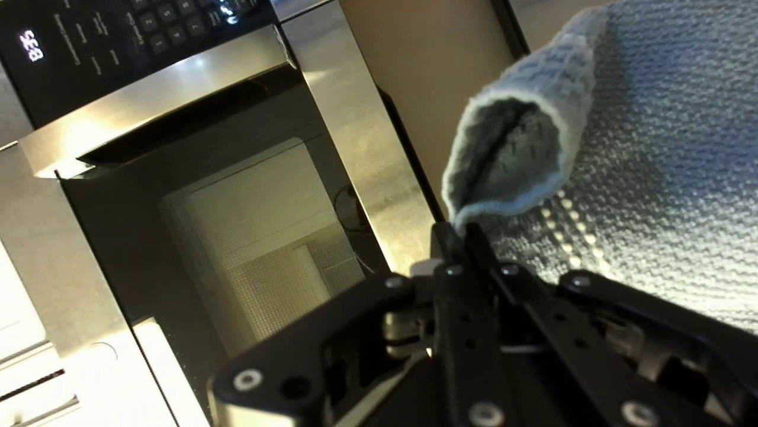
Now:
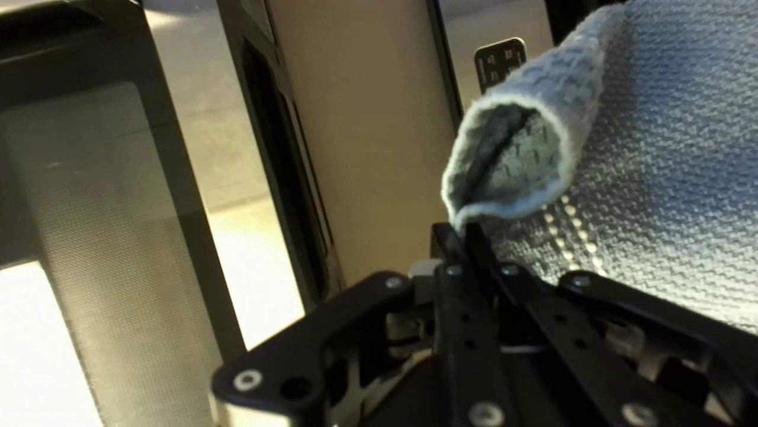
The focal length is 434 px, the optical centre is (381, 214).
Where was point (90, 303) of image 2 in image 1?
hidden
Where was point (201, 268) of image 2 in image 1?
hidden
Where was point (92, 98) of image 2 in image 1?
[269, 157]
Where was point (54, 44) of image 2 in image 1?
[232, 117]
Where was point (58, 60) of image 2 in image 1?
[237, 130]
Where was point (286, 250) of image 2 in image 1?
hidden
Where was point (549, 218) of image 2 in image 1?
moved
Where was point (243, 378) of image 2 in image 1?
on the gripper
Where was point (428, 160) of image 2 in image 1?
hidden
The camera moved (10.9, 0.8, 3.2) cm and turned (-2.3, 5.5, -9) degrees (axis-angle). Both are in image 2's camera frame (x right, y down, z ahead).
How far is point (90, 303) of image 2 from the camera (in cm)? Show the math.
Match in image 1: hidden, so can't triangulate
Estimated depth ≈ 37.9 cm
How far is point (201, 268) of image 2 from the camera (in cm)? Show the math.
Match in image 1: hidden, so can't triangulate
Estimated depth ≈ 38.5 cm
